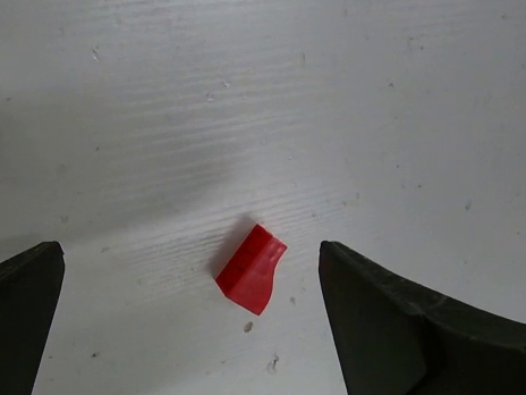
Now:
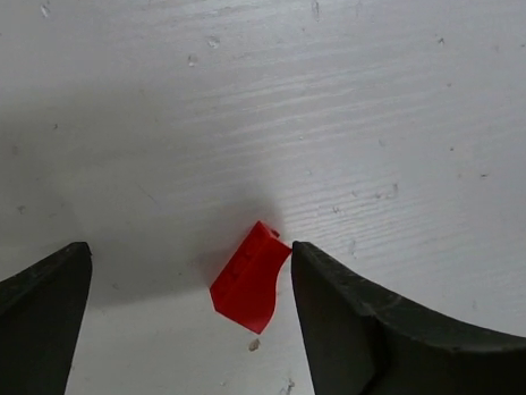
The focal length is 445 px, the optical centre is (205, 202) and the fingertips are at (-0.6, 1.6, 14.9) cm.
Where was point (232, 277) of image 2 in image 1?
[239, 270]
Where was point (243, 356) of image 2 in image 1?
[237, 336]
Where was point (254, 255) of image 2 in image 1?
[258, 252]
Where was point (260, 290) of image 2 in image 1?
[262, 281]
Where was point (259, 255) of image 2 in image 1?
[262, 253]
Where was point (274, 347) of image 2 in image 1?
[266, 328]
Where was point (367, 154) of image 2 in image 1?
[336, 170]
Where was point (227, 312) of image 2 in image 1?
[234, 299]
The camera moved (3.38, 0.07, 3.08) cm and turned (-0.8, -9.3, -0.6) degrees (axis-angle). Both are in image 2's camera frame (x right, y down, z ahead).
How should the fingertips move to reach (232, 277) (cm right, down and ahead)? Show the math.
In image 1: (239, 270)
Lens distortion: small
Corrected for the turn = (239, 270) rotated by (0.8, 9.3, 0.6) degrees = (312, 266)
Parallax in x = 312 - 232 = 80 px
Pixels from centre = 312 - 205 = 107 px
Depth = (focal length * move right - pixels from centre * move ahead) / parallax = (445 * 3.38 - 107 * 3.08) / 80 = (1504.1 - 329.56) / 80 = 1174.54 / 80 = 14.7 cm
Right of the camera = (x - centre x) * depth / focal length = (232 - 205) * 14.7 / 445 = 0.9 cm
Down from the camera = (y - centre y) * depth / focal length = (277 - 202) * 14.7 / 445 = 2.5 cm
Offset = (right, down, depth) - fingertips = (0.9, 2.5, 14.7) - (-0.6, 1.6, 14.9) = (1.5, 0.9, -0.2) cm
Between the fingers? yes
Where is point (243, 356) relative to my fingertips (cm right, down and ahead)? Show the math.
In image 1: (237, 336)
Lens distortion: small
Corrected for the turn = (237, 336) rotated by (0.8, 9.3, 0.6) degrees = (309, 333)
Parallax in x = 309 - 243 = 66 px
Pixels from centre = 309 - 205 = 104 px
Depth = (focal length * move right - pixels from centre * move ahead) / parallax = (445 * 3.38 - 104 * 3.08) / 66 = (1504.1 - 320.32) / 66 = 1183.78 / 66 = 17.9 cm
Right of the camera = (x - centre x) * depth / focal length = (243 - 205) * 17.9 / 445 = 1.5 cm
Down from the camera = (y - centre y) * depth / focal length = (356 - 202) * 17.9 / 445 = 6.2 cm
Offset = (right, down, depth) - fingertips = (1.5, 6.2, 17.9) - (-0.6, 1.6, 14.9) = (2.1, 4.6, 3.0) cm
Between the fingers? no
